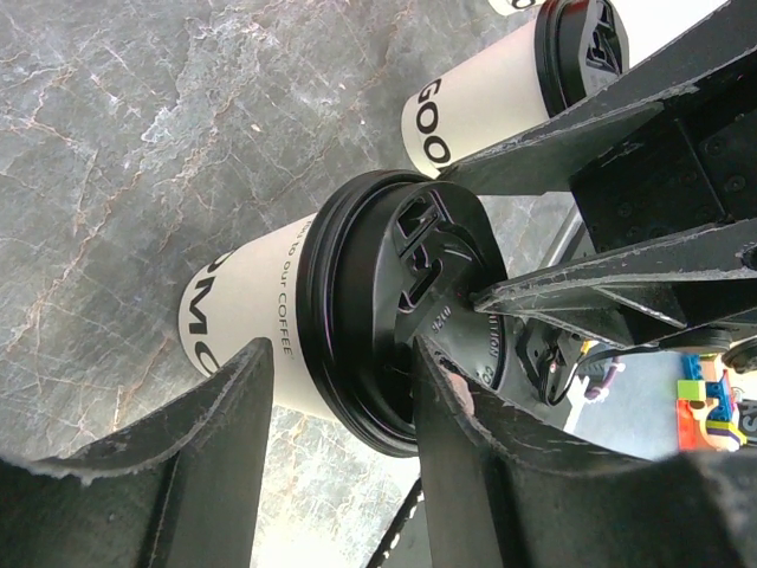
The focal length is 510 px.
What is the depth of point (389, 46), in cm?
33.8
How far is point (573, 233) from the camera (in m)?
0.501
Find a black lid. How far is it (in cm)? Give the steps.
Pixel: (402, 253)
Endpoints: (398, 172), (404, 455)
Apparent span = √((404 − 398)² + (455 − 172)²) = 283 px
Actual span ≈ 8.3 cm
Distance from the camera = focal length × actual span ÷ apparent span = 510 × 8.3 ÷ 283 = 15.0 cm
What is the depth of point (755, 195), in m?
0.169
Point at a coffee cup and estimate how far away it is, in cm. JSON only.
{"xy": [558, 58], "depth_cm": 24.9}
